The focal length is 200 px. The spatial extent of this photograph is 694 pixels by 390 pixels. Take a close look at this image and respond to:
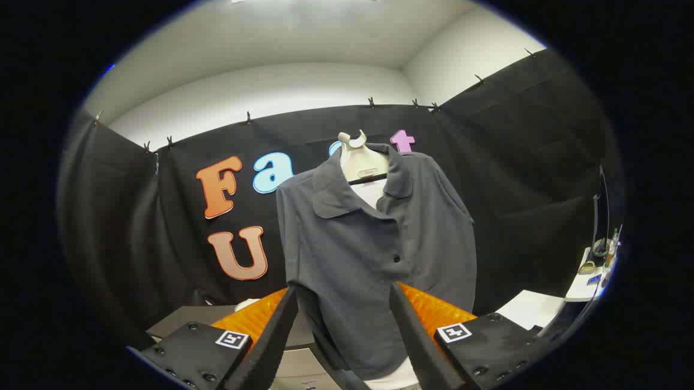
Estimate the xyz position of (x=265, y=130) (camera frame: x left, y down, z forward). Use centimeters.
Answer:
(51.8, -49.0, 114.0)

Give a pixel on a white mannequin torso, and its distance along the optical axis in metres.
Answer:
(362,159), 0.480 metres

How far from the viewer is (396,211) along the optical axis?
0.434m

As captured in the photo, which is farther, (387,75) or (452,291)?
(387,75)

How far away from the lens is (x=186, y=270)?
0.841 metres

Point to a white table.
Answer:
(531, 309)

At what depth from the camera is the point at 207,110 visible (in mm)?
1183

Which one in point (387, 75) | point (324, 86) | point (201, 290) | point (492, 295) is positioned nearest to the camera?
point (201, 290)

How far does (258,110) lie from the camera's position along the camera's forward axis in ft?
4.351

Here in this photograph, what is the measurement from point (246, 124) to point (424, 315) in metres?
1.410

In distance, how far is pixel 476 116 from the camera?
43.71 inches

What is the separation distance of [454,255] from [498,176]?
39.59 inches

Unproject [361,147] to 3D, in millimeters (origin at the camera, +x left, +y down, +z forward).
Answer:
(-37, -141, 491)

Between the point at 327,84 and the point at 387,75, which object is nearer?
the point at 327,84

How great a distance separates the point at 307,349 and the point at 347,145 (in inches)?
22.29

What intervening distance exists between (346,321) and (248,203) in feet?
2.971

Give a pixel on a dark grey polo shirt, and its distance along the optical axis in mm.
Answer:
(371,249), 398 mm

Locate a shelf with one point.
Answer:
[588, 282]

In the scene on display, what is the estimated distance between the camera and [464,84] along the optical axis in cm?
149.5

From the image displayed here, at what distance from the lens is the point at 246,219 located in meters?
0.981

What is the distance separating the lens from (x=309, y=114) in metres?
1.241
